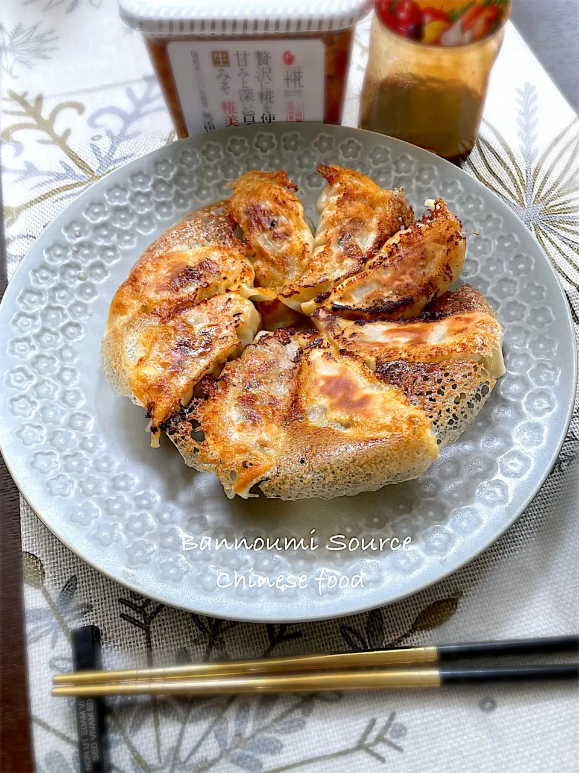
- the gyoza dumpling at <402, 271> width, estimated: 1.3 in
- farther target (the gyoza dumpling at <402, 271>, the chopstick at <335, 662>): The gyoza dumpling
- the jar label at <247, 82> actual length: 2.8 in
